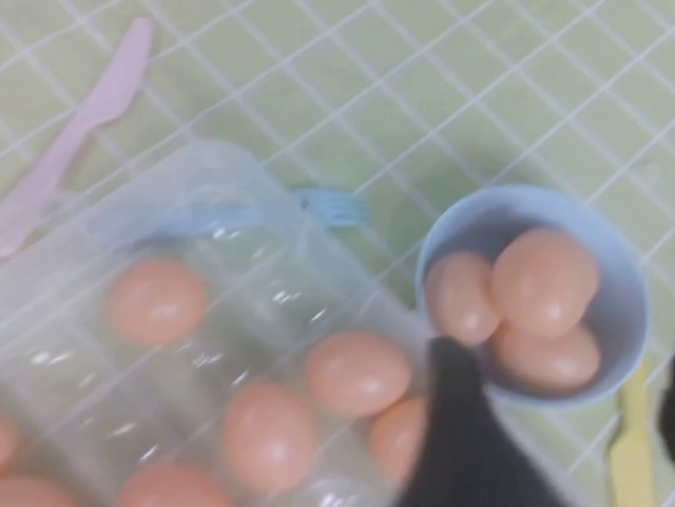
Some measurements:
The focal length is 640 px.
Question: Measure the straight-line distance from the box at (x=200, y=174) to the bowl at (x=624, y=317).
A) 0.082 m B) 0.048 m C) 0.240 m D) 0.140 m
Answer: C

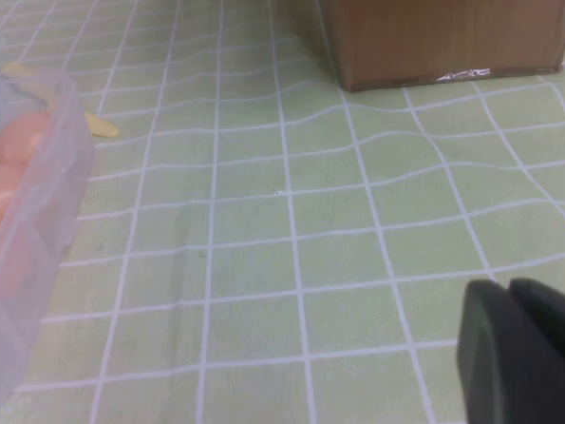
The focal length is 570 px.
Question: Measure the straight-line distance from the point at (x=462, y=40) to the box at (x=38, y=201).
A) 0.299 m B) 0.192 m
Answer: A

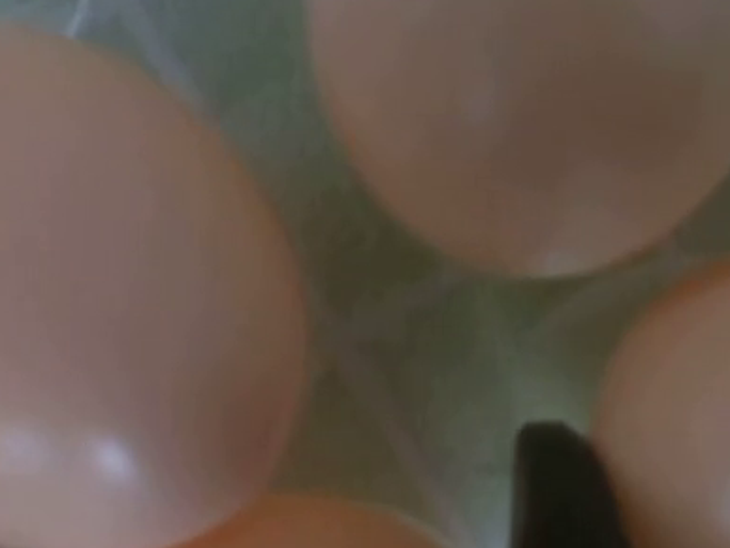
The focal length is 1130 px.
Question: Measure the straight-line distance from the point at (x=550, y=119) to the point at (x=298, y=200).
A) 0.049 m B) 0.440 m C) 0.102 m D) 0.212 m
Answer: A

